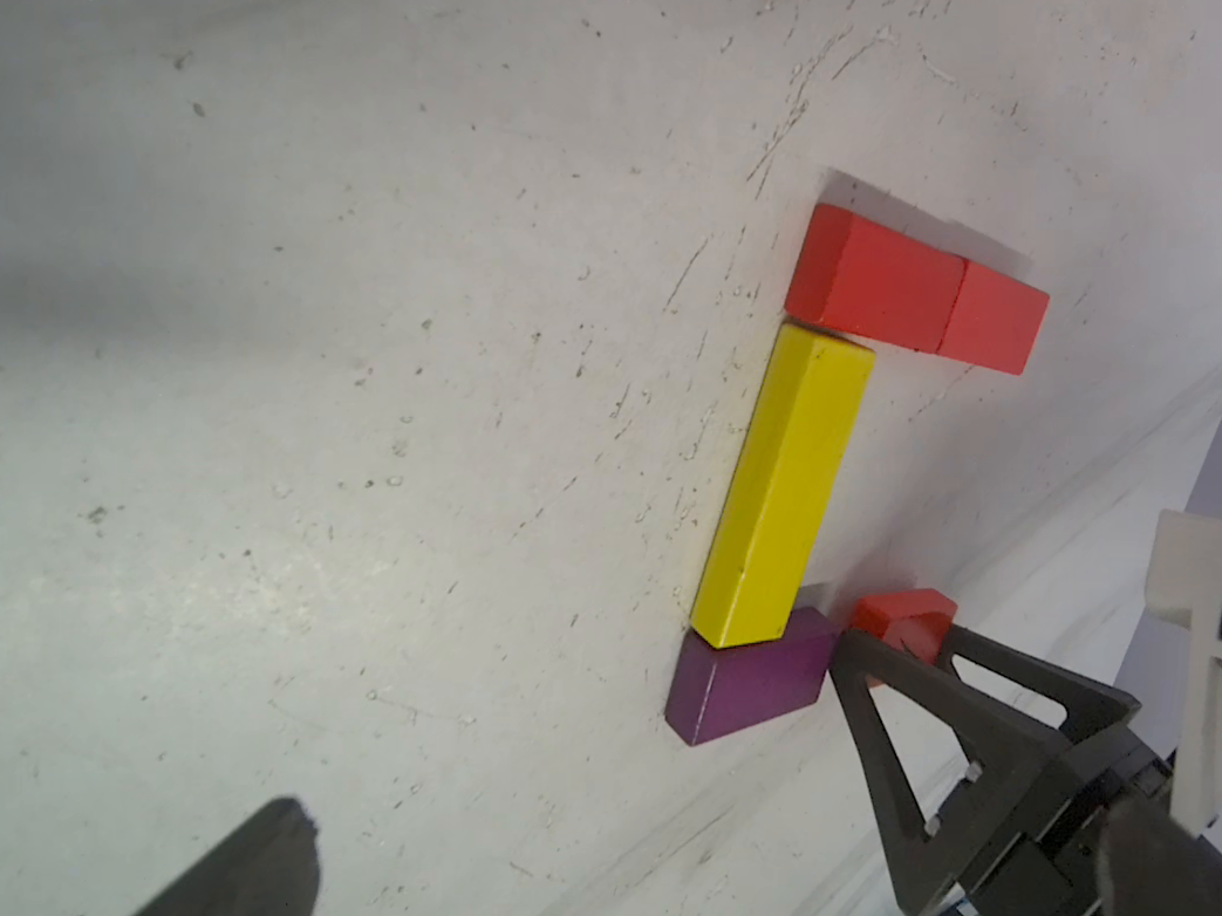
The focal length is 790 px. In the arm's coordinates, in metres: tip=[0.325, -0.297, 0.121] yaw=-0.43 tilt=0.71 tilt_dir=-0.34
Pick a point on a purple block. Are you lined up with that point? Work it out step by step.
Purple block: at (755, 683)
Where the gripper would land if lowered vertically: (409, 504)
Error right in the picture ≈ 0.089 m
Error up in the picture ≈ -0.090 m
Picture right, in the arm's axes = (cos(yaw), sin(yaw)) = (cos(-0.43), sin(-0.43)) = (0.909, -0.417)
Picture up, in the arm's axes = (-sin(yaw), cos(yaw)) = (0.417, 0.909)
Move = error right × picture right + error up × picture up = 0.089 × (0.909, -0.417) + (-0.090) × (0.417, 0.909) = (0.043, -0.119) m
Goal = tip + move = (0.325, -0.297) + (0.043, -0.119) = (0.368, -0.416) m
Distance to move = √(0.043² + (-0.119)²) = 0.127 m
Lined up (within 0.02 m)? 0.127 ≥ 0.02, so no
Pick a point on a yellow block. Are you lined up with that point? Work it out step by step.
Yellow block: at (818, 370)
Where the gripper would land if lowered vertically: (409, 504)
Error right in the picture ≈ 0.107 m
Error up in the picture ≈ 0.004 m
Picture right, in the arm's axes = (cos(yaw), sin(yaw)) = (cos(-0.43), sin(-0.43)) = (0.909, -0.417)
Picture up, in the arm's axes = (-sin(yaw), cos(yaw)) = (0.417, 0.909)
Move = error right × picture right + error up × picture up = 0.107 × (0.909, -0.417) + 0.004 × (0.417, 0.909) = (0.099, -0.041) m
Goal = tip + move = (0.325, -0.297) + (0.099, -0.041) = (0.424, -0.338) m
Distance to move = √(0.099² + (-0.041)²) = 0.107 m
Lined up (within 0.02 m)? 0.107 ≥ 0.02, so no
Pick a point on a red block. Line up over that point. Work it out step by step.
Red block: at (872, 282)
Where the gripper would land if lowered vertically: (409, 504)
Error right in the picture ≈ 0.125 m
Error up in the picture ≈ 0.024 m
Picture right, in the arm's axes = (cos(yaw), sin(yaw)) = (cos(-0.43), sin(-0.43)) = (0.909, -0.417)
Picture up, in the arm's axes = (-sin(yaw), cos(yaw)) = (0.417, 0.909)
Move = error right × picture right + error up × picture up = 0.125 × (0.909, -0.417) + 0.024 × (0.417, 0.909) = (0.124, -0.030) m
Goal = tip + move = (0.325, -0.297) + (0.124, -0.030) = (0.449, -0.327) m
Distance to move = √(0.124² + (-0.030)²) = 0.128 m
Lined up already (within 0.02 m)? 0.128 ≥ 0.02, so no
